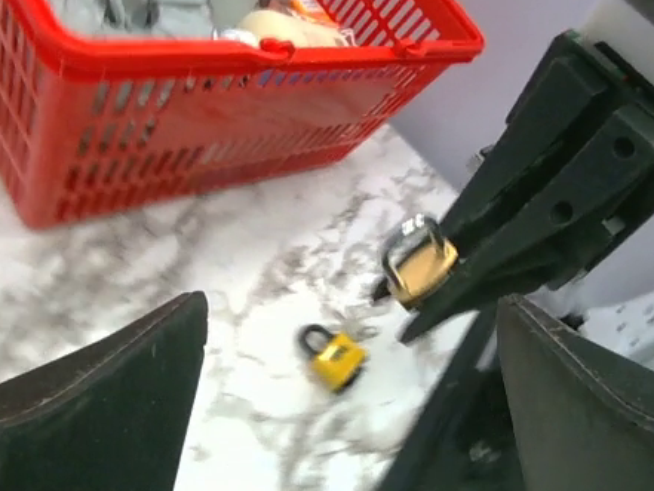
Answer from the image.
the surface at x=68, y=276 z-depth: 496 millimetres
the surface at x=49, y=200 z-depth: 455 millimetres
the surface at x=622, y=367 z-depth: 91 millimetres
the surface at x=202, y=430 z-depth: 483 millimetres
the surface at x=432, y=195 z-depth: 821 millimetres
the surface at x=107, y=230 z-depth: 536 millimetres
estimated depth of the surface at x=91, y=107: 368 millimetres
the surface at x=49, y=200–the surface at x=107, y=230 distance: 85 millimetres
